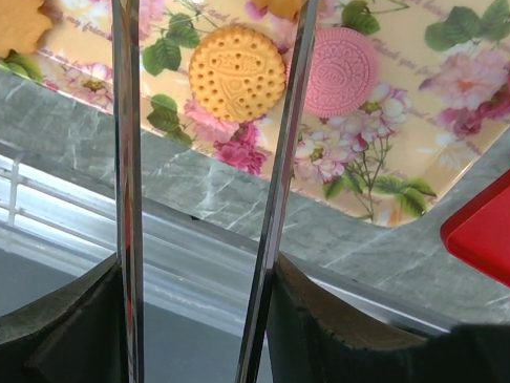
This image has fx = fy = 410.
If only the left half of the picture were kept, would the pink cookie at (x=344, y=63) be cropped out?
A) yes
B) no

A

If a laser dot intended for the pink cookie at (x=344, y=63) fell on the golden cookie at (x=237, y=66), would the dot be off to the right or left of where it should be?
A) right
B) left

B

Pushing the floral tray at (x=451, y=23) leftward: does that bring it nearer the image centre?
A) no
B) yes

B

